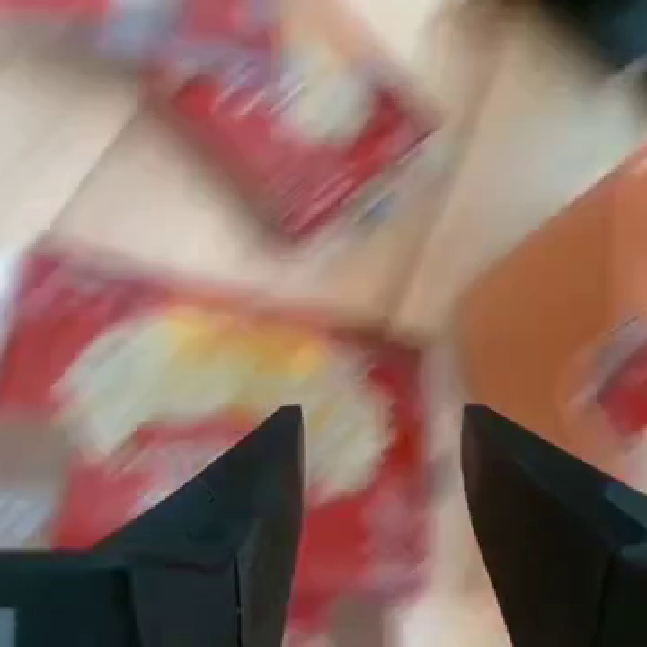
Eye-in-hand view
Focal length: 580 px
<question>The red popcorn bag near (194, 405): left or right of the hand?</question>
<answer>left</answer>
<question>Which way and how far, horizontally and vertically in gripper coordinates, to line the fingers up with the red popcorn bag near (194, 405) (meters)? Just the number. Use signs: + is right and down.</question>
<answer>-0.059, 0.040</answer>
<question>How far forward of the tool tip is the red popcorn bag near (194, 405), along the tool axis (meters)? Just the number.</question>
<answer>0.082</answer>
